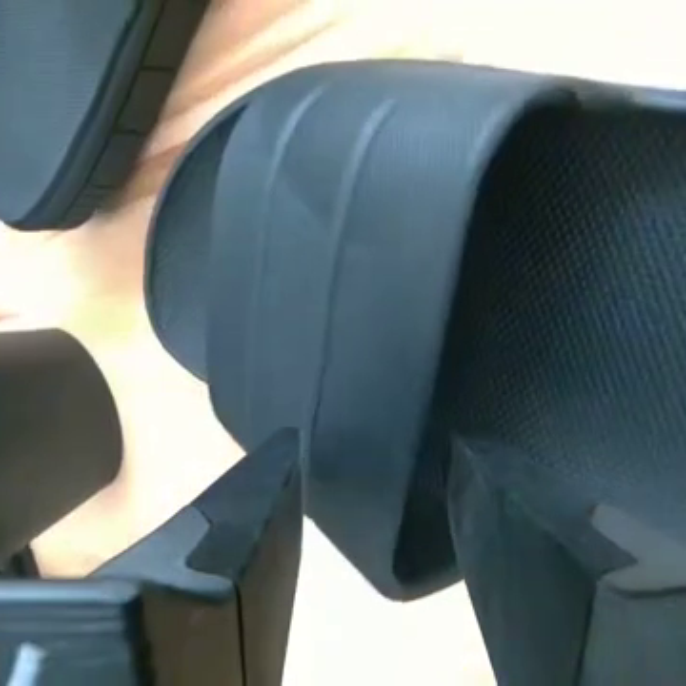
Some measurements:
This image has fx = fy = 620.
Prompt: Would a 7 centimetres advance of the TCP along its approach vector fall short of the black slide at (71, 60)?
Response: yes

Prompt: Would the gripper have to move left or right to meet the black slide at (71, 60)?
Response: left

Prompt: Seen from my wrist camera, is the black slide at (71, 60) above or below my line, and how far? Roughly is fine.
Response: up 7 centimetres

